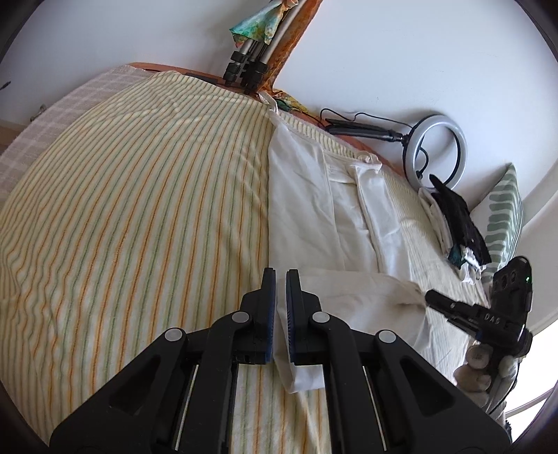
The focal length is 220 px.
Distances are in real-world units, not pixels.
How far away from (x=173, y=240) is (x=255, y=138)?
0.612 ft

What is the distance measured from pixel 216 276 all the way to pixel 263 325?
0.259ft

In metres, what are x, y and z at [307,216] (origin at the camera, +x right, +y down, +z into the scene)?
(0.028, -0.005, 0.217)

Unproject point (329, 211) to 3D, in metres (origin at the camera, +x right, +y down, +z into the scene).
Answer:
(0.055, -0.011, 0.236)

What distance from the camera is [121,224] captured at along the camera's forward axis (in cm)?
13.0

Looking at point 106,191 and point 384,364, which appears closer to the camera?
point 384,364

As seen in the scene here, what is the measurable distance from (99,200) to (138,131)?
10.4 centimetres

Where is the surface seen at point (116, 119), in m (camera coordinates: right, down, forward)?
(-0.199, -0.124, 0.184)

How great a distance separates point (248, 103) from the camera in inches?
13.15

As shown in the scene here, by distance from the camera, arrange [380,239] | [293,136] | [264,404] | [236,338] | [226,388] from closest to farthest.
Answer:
[226,388]
[236,338]
[264,404]
[380,239]
[293,136]

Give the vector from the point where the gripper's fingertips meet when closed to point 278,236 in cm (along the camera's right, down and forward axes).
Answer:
(-0.1, -2.2, 5.3)

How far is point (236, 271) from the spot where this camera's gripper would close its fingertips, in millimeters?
40

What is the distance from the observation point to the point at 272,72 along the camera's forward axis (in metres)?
0.347

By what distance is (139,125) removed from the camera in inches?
7.67

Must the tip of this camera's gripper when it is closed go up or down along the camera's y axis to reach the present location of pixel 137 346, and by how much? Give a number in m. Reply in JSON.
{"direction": "down", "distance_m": 0.040}

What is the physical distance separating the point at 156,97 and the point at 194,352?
0.325m

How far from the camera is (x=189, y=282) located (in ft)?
0.438

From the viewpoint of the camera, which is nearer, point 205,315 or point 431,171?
point 205,315

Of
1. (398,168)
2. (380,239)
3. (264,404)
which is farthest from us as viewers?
(398,168)

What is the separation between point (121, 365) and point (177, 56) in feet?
1.763

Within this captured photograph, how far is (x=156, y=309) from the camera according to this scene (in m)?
0.111

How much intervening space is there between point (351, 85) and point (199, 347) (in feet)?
1.731

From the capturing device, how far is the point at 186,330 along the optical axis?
113 mm

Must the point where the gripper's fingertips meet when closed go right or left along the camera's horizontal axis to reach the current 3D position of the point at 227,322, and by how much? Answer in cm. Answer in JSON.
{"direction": "left", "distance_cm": 2.0}

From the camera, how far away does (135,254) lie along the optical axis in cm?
12.4

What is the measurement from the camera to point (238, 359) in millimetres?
66

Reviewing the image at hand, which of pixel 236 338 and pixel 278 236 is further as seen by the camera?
pixel 278 236
